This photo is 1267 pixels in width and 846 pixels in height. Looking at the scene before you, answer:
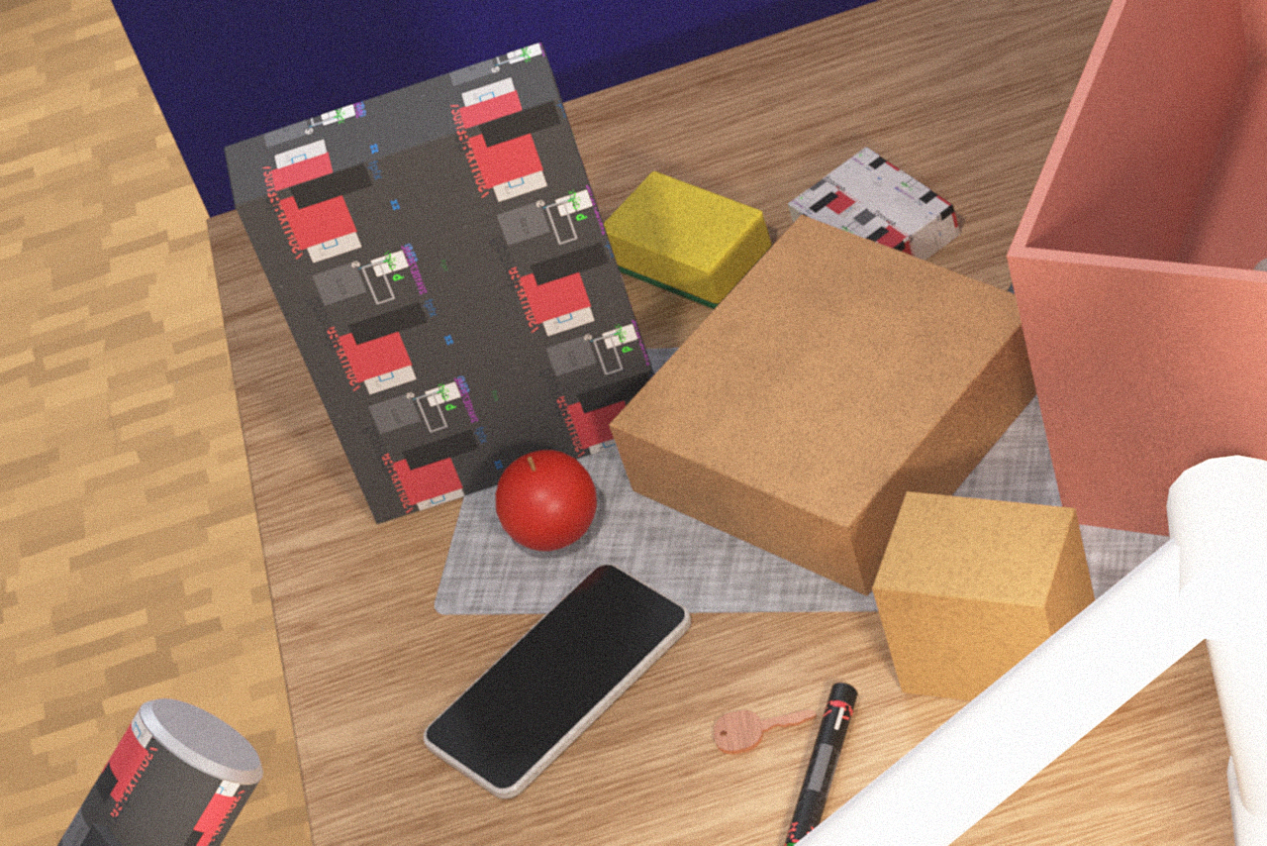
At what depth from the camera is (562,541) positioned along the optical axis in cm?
199.5

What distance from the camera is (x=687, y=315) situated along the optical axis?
2132 mm

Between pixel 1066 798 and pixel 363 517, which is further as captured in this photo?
pixel 363 517

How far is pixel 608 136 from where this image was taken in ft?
7.443

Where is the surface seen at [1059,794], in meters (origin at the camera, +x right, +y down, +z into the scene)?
(0.231, 0.202, 1.812)

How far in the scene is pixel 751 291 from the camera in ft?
6.697

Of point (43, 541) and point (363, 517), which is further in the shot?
point (43, 541)

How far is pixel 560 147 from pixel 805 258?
221 millimetres

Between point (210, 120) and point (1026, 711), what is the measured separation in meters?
1.112

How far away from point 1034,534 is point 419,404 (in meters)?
0.403

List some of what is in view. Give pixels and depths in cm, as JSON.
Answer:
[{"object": "box", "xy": [880, 206], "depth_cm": 211.8}]

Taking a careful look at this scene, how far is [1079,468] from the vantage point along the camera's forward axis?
1.897m

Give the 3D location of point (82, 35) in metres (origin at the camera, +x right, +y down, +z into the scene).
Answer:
(-0.578, -0.406, 3.506)

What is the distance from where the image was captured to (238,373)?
2.196 m

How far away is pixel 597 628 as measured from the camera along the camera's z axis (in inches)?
77.13

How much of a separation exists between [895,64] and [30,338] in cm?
122.3

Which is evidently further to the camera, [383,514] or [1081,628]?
[383,514]

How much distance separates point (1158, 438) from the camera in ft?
6.076
